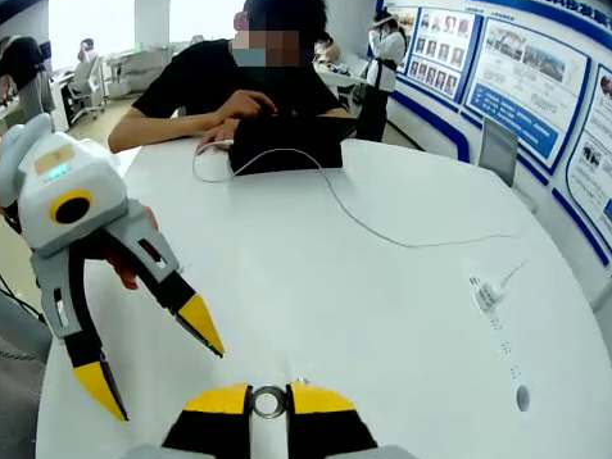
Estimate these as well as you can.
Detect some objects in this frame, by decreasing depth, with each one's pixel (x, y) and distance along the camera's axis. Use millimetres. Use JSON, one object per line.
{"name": "white office chair", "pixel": [86, 90], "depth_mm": 2317}
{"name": "black laptop", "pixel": [320, 137], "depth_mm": 470}

